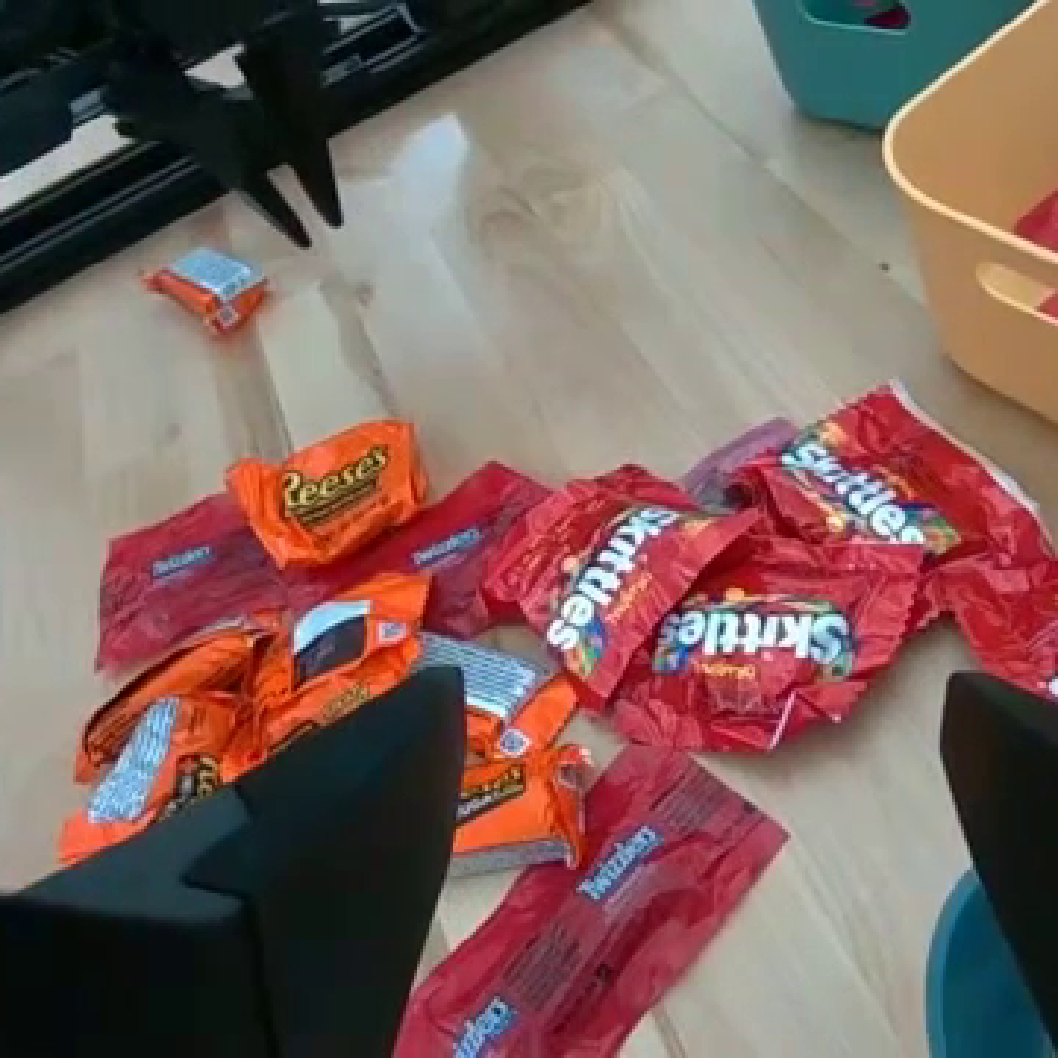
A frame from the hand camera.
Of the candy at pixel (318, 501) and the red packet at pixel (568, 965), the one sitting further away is the candy.
